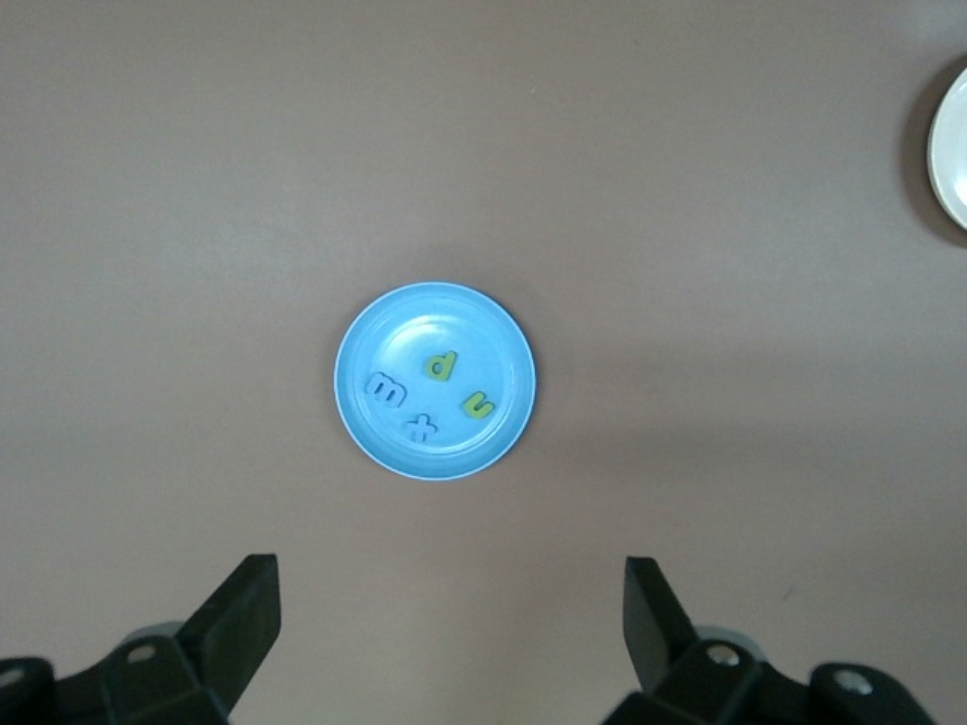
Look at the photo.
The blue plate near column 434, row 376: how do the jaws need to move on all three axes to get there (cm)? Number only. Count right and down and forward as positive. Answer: (-4.6, -1.6, 43.9)
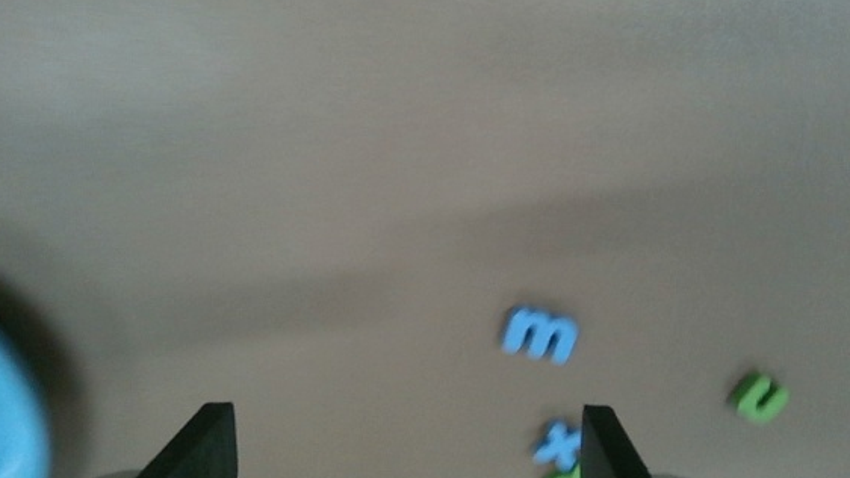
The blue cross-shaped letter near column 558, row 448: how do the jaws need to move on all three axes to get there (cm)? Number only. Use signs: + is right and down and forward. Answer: (7.5, 8.4, 16.2)
